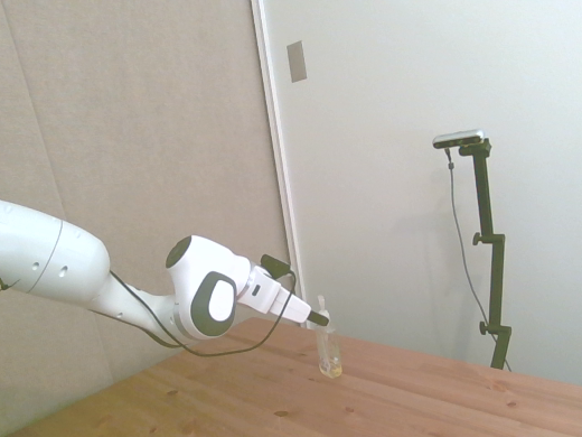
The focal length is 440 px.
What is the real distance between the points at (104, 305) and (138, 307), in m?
0.043
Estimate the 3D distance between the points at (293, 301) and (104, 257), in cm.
36.2
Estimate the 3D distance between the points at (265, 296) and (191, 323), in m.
0.148
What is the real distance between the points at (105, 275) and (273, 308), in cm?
32.4
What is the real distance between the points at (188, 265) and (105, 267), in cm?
19.7
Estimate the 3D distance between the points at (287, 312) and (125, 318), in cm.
29.0
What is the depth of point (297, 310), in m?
0.818
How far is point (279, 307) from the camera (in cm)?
80.3
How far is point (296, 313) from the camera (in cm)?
81.8
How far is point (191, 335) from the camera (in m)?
0.687
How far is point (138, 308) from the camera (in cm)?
60.6
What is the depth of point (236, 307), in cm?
70.5
